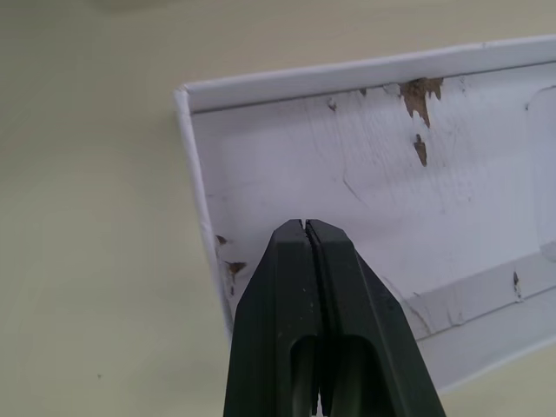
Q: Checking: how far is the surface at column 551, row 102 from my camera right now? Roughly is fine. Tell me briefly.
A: The depth is 130mm.
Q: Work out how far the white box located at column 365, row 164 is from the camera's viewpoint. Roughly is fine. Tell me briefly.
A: 111mm.
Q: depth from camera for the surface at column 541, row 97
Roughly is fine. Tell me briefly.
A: The depth is 130mm.
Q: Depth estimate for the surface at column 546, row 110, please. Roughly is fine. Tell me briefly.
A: I'd estimate 130mm.
